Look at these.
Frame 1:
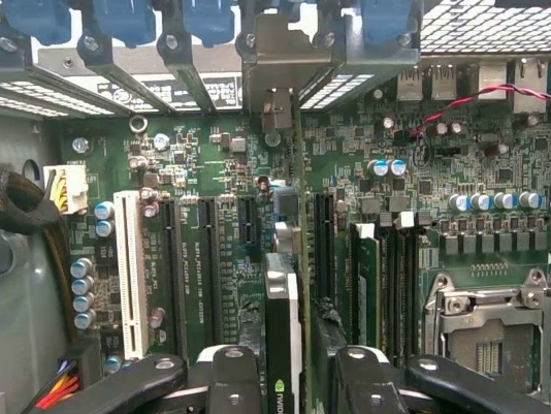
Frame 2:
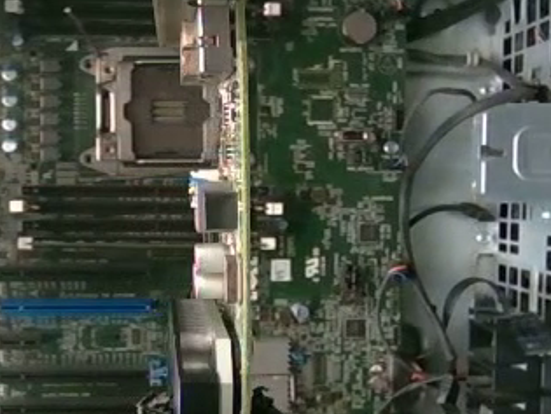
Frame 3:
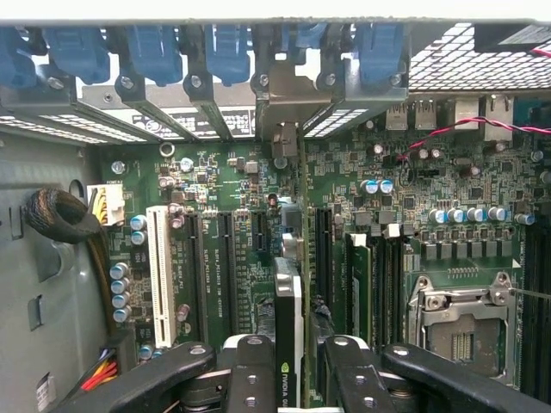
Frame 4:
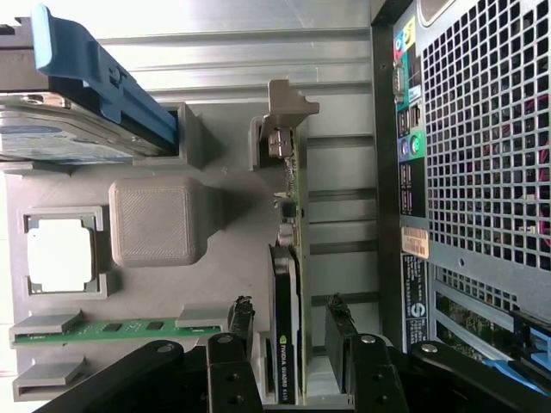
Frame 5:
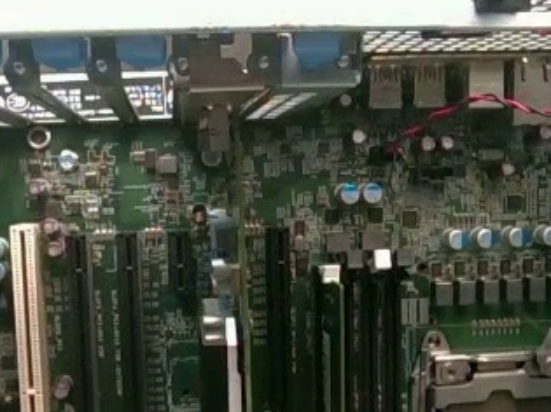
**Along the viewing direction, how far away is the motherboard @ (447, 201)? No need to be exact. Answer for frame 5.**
about 12 in

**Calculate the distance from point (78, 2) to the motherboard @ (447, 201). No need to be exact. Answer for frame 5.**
about 8 in

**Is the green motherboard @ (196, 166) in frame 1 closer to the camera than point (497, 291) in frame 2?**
yes

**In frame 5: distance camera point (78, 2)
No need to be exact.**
about 5 in

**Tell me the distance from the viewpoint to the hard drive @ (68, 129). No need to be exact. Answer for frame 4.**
about 5 in

